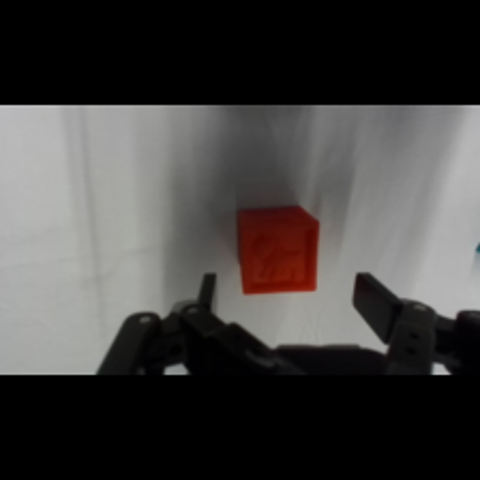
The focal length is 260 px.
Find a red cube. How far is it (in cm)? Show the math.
Pixel: (279, 247)
Edge pixels: (241, 249), (316, 249)
Apparent size = 316 - 241 = 75 px
Physical size ~ 5.2 cm
Depth = focal length * physical size / apparent size = 260 * 5.2 / 75 = 18.0 cm
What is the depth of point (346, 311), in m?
0.26
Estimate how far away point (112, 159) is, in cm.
20.9
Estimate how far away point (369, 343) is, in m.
0.28
